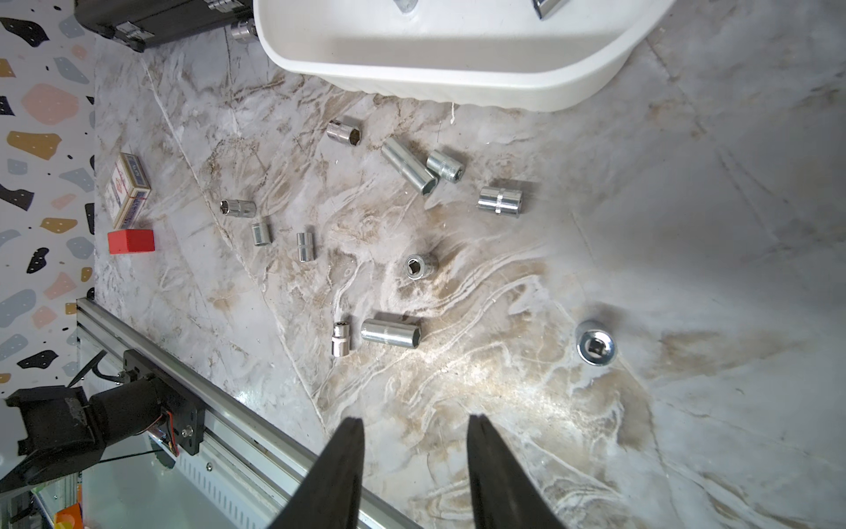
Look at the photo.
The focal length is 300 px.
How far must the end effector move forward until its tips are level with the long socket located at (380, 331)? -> ~12.4 cm.
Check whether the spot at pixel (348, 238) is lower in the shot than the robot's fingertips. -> No.
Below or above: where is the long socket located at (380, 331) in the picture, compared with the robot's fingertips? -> Above.
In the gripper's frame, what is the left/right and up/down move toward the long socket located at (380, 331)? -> 3.1 cm to the left / 6.2 cm down.
